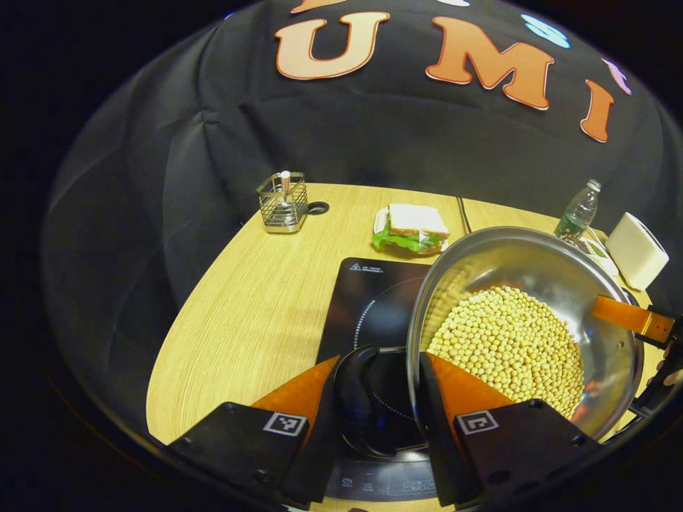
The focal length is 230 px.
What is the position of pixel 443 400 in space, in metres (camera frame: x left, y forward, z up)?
(-0.040, 0.071, -0.071)

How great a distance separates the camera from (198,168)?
55.0cm

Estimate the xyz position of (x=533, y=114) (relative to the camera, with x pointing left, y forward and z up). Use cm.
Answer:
(-50.2, 33.2, 46.2)

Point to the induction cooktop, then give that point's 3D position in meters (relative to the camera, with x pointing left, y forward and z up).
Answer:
(369, 299), at (-0.029, 0.239, -0.053)

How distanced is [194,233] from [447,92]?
0.846 metres

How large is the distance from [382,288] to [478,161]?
21.47 inches

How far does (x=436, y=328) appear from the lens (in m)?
0.168

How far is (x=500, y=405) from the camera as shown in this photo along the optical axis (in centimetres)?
5.6

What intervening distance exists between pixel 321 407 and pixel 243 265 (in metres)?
0.323

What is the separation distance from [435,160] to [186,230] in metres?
0.765

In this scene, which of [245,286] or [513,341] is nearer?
[513,341]

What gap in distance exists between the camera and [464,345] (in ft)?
0.505

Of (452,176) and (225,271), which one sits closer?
(225,271)

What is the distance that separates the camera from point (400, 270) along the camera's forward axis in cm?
26.9

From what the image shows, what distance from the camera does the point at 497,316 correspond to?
173 mm

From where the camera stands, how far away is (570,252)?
6.16 inches

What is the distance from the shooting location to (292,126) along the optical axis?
543mm
